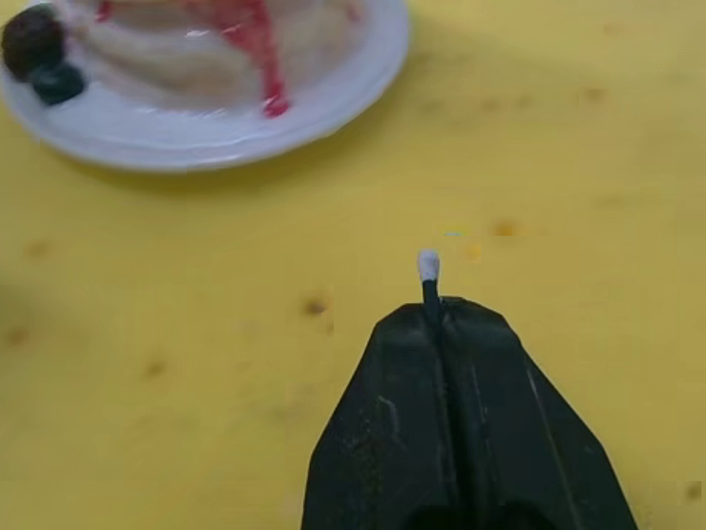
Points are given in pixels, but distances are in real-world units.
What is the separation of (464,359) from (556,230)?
82 mm

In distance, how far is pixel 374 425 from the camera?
0.222ft

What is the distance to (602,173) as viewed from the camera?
15.8 centimetres

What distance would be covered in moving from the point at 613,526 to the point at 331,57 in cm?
14.0

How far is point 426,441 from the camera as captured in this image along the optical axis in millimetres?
65

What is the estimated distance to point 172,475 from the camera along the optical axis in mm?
115

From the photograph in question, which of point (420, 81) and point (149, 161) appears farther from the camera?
point (420, 81)

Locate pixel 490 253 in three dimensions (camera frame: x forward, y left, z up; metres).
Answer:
(0.144, -0.033, 0.003)

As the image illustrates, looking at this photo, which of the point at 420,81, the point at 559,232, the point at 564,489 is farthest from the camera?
the point at 420,81

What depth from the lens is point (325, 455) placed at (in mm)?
66

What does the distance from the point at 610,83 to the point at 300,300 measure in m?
0.120

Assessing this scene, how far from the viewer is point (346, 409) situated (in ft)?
0.233

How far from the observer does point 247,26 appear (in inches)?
5.74

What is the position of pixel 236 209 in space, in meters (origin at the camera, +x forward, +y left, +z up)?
(0.156, 0.030, 0.014)

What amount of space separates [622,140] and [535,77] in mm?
35

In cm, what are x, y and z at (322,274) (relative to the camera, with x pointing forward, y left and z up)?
(14.2, 0.7, -0.2)

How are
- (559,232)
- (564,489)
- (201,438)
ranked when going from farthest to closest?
(559,232) > (201,438) > (564,489)

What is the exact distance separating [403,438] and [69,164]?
140 mm

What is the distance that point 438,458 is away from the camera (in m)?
0.063

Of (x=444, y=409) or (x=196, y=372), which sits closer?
(x=444, y=409)

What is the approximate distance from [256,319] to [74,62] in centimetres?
9.3

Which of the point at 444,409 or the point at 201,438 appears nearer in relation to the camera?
the point at 444,409

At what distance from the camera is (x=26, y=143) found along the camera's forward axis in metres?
0.173
